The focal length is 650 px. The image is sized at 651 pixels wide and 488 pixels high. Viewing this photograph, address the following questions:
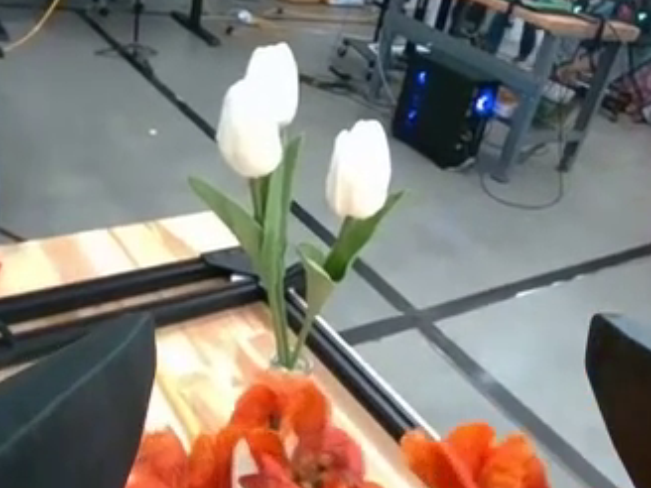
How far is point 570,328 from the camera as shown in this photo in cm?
228.7

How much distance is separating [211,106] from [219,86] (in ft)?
1.085

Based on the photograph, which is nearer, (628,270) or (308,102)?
(628,270)

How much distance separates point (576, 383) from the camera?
2031 millimetres

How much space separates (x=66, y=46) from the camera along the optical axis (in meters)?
3.698

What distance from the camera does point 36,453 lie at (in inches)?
2.78

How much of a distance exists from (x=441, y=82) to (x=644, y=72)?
2.216 meters

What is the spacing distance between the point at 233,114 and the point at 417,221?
2467mm

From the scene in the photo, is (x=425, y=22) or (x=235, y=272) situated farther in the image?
(x=425, y=22)

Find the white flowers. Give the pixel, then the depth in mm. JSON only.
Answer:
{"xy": [270, 90], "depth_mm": 337}

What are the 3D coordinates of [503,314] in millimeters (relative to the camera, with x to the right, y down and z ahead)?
(630, 249, 2290)

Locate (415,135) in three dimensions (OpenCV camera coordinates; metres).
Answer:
(0.471, -0.566, 3.362)

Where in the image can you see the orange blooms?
[288,481]

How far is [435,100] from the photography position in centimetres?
323.0

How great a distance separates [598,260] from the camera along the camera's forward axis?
9.091 ft

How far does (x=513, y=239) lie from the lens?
2.775m

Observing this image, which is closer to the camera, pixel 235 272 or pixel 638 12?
pixel 235 272

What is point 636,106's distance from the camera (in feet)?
15.265

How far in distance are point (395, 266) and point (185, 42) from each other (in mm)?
2533
